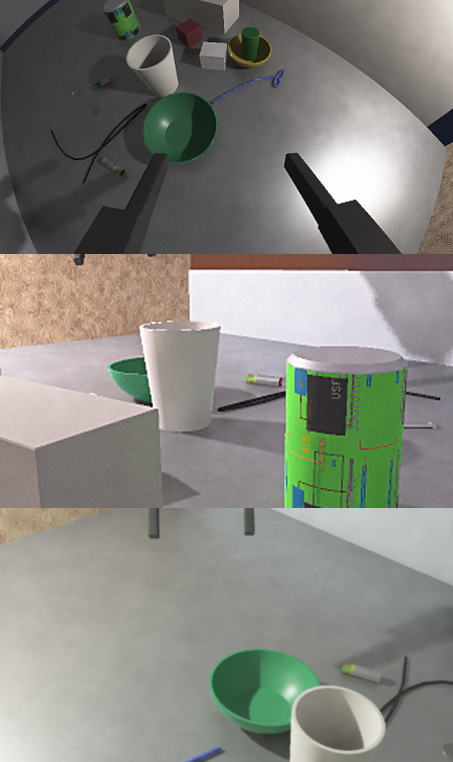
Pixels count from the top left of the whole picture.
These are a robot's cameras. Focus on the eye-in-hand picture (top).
Measured against the claw, the battery at x=113, y=167 lies left.
Along the tool axis, the bowl at x=181, y=127 sits beyond the tool tip by 0.20m.
In this image, the bowl at x=181, y=127 sits on the gripper's left.
The left/right displacement of the block at x=213, y=55 relative to the tool tip is 0.01m to the left.
The distance separating the cylinder at x=249, y=44 from the fingertips is 0.28m.
In the left-right direction, the cup is displaced from the claw by 0.14m to the left.
